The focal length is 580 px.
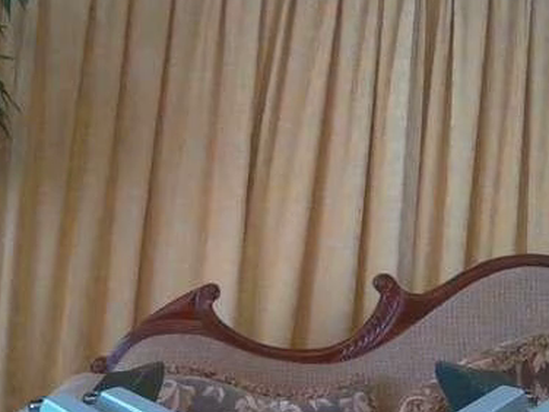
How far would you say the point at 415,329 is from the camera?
1813 millimetres

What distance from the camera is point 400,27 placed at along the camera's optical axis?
2408 mm

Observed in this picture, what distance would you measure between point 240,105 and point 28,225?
971 millimetres

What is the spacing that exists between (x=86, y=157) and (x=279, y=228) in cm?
82.6

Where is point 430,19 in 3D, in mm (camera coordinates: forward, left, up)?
(2450, -649, 776)

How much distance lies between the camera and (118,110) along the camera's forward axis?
92.03 inches

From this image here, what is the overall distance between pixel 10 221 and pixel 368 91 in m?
1.528

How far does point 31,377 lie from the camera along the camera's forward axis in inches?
88.61

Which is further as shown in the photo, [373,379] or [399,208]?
[399,208]

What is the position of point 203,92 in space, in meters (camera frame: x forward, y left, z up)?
(2.373, 0.289, 0.458)

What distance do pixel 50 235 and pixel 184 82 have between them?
0.821m

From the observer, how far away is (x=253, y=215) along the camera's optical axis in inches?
92.49

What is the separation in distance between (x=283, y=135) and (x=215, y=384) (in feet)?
3.824

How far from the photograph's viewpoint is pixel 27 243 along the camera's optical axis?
227.4 centimetres

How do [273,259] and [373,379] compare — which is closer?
[373,379]

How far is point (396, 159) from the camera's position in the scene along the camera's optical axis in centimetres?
235.5

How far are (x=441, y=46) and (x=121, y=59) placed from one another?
1.322 m

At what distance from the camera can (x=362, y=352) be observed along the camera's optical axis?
1800 mm

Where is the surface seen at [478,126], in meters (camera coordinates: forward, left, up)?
(2.431, -0.852, 0.331)

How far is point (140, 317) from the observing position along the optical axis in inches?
90.10

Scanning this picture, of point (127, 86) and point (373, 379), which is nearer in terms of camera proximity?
point (373, 379)
